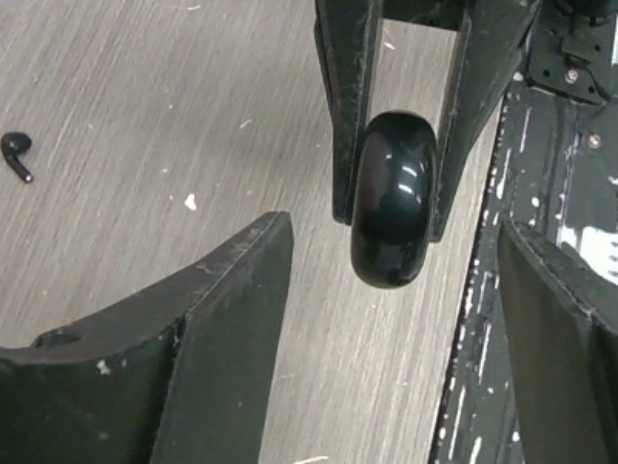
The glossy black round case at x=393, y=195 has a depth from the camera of 0.158 metres.
